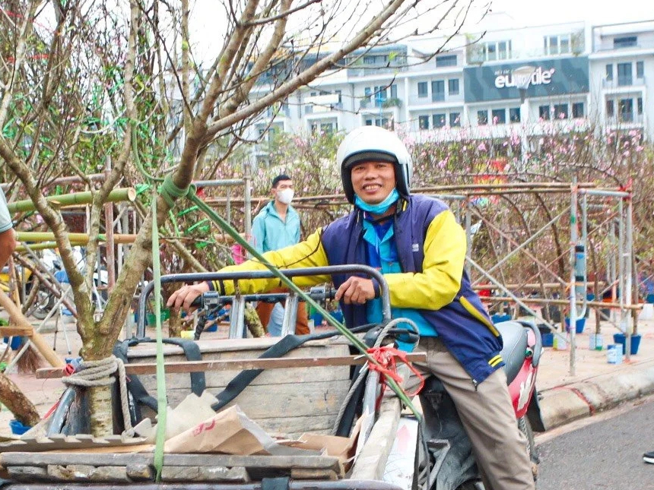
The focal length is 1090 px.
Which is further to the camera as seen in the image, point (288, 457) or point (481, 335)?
point (481, 335)

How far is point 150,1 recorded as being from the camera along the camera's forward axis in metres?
6.74

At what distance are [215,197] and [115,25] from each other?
704 cm

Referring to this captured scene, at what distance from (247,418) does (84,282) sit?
327cm

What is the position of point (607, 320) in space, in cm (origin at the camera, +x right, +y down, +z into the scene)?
(322, 88, 1289)

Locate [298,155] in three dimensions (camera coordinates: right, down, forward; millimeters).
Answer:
(-587, -1810, 22243)

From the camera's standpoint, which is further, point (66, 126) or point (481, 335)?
point (66, 126)

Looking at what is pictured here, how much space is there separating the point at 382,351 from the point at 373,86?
410cm

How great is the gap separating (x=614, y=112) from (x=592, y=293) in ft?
39.1

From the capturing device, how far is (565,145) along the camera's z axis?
70.6 ft

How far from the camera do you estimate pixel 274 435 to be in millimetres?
3097

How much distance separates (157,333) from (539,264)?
35.2 ft

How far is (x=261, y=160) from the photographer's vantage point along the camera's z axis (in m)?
23.1

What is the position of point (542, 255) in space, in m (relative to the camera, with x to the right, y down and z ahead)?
(3.01, 0.16, 15.61)

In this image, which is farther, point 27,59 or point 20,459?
point 27,59

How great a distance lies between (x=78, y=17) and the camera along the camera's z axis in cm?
749

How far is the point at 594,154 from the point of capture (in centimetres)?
2092

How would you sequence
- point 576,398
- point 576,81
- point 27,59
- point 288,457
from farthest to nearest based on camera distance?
point 576,81 → point 576,398 → point 27,59 → point 288,457

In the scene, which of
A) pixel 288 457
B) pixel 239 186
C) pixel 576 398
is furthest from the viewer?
pixel 239 186

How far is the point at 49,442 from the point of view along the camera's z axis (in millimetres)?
2725

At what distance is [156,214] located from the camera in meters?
3.16

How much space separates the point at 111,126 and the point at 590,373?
18.5 feet

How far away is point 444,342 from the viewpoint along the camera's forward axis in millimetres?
4199
